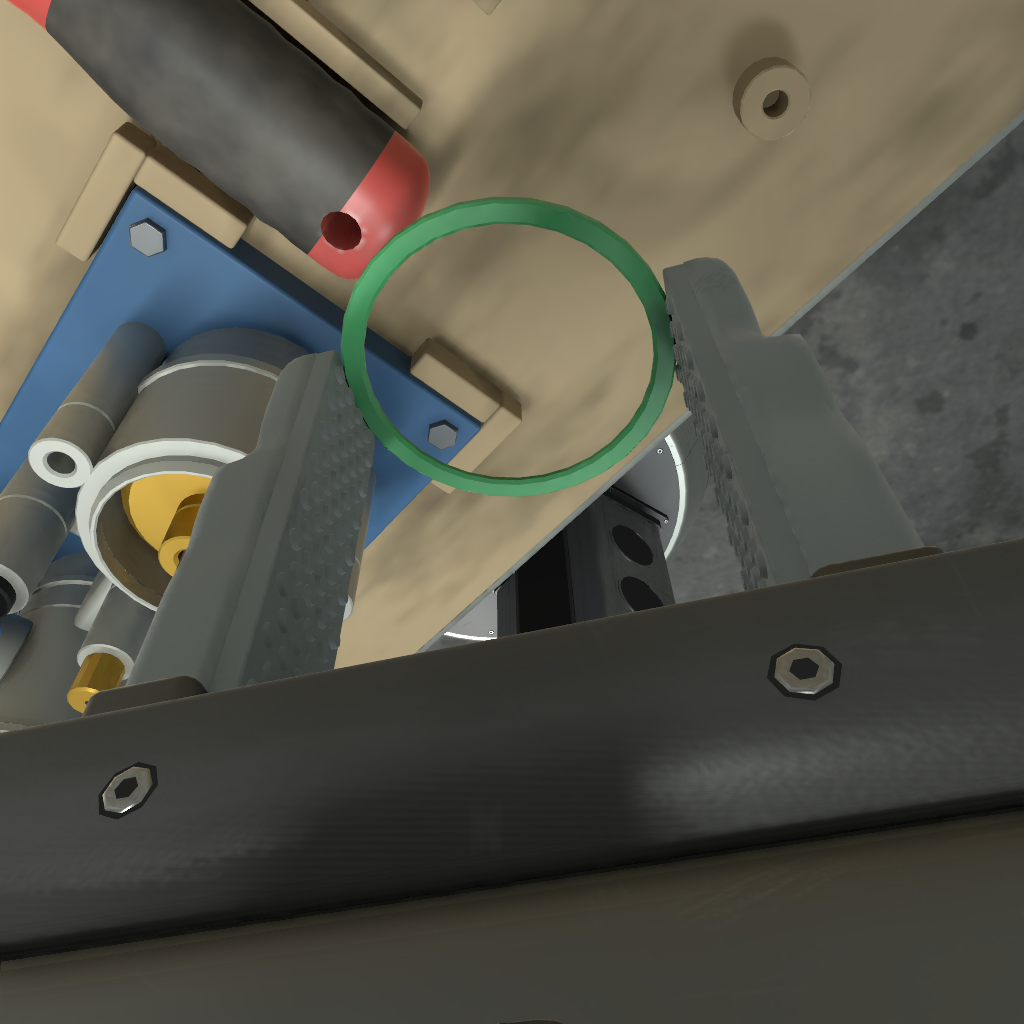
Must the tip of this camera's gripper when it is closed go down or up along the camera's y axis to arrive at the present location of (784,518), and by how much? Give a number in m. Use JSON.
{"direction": "down", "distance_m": 0.027}

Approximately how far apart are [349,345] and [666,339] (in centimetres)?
5.2

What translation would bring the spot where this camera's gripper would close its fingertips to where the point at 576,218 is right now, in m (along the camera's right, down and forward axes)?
(0.010, -0.018, -0.020)

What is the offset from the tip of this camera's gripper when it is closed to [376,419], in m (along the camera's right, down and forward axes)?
(-0.023, 0.010, 0.004)

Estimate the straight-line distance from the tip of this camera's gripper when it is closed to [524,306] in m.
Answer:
0.090

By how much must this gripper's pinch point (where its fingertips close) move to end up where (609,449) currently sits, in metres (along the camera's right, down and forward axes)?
(0.018, 0.015, 0.007)

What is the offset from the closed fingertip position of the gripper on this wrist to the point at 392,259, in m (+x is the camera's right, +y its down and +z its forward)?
(-0.018, -0.013, -0.015)

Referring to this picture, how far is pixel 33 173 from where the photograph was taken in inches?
8.34

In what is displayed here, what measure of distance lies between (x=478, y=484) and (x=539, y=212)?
52 mm

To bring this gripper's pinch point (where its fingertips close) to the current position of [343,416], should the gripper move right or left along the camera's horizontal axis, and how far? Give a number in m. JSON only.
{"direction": "left", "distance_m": 0.027}

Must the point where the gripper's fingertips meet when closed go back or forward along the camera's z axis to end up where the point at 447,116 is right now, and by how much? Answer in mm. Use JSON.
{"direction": "forward", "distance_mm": 55}

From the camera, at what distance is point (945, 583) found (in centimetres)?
6.2

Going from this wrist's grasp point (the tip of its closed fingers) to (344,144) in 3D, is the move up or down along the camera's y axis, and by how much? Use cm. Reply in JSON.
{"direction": "up", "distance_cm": 5.0}

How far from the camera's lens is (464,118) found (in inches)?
8.10

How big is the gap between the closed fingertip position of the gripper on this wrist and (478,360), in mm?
97

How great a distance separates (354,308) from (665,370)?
0.052m

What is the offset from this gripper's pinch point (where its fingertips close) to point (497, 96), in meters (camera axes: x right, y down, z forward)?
(-0.003, -0.070, 0.052)

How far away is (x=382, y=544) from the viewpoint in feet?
0.942

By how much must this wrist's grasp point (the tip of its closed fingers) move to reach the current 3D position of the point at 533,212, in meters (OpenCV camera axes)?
(0.004, -0.018, -0.020)

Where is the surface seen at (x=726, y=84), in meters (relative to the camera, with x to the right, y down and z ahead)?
(0.049, -0.098, 0.202)
